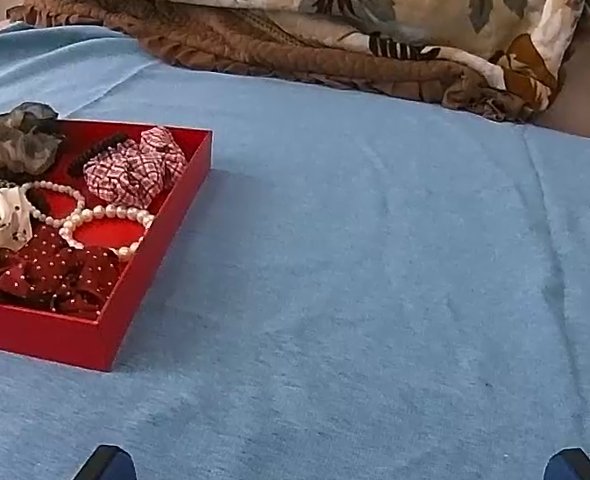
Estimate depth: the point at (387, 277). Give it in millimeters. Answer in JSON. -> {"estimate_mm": 355}
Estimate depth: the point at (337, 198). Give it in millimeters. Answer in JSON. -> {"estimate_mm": 434}
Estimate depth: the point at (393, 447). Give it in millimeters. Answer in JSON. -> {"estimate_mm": 242}
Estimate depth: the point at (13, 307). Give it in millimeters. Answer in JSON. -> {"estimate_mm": 253}
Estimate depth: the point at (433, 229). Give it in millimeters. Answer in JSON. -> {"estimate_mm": 408}
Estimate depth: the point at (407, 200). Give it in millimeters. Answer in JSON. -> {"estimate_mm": 441}
